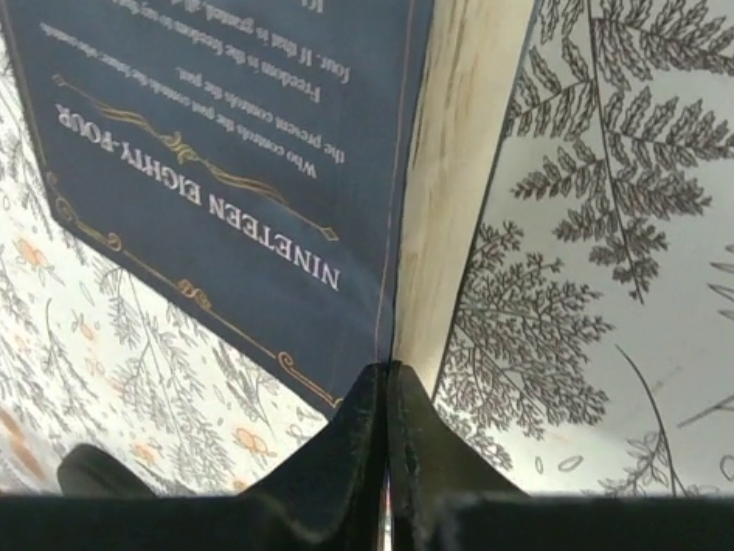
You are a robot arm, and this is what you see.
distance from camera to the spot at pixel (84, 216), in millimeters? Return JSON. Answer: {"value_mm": 227}
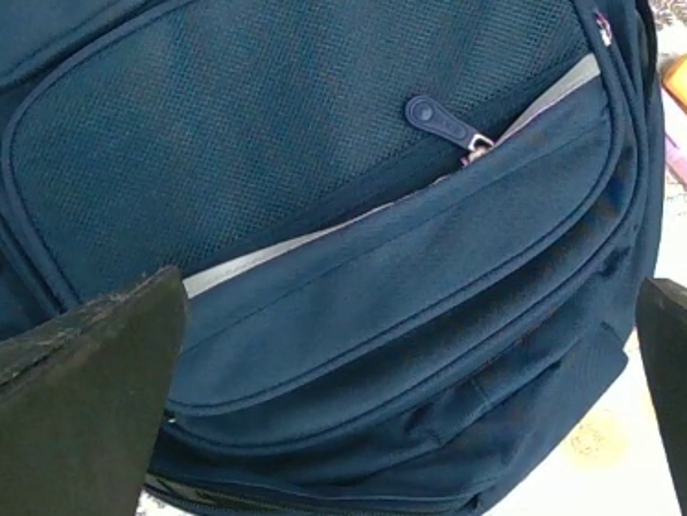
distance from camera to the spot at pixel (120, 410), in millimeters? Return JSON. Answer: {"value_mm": 126}
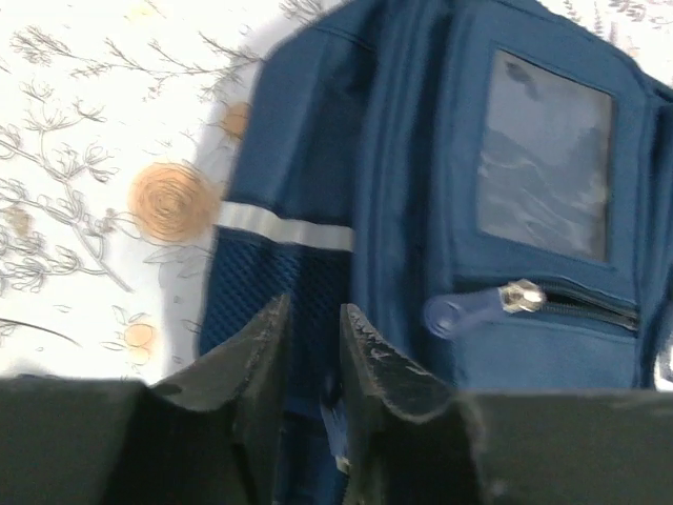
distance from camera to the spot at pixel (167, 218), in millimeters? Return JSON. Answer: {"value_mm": 214}
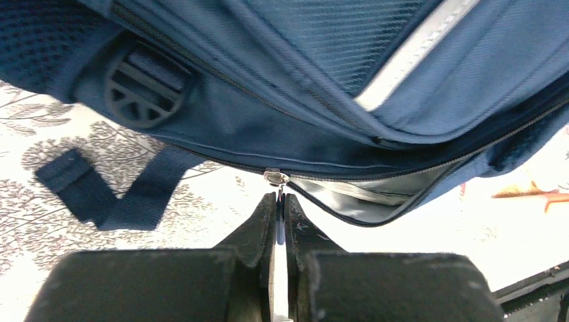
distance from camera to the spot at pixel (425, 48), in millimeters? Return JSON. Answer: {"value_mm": 99}
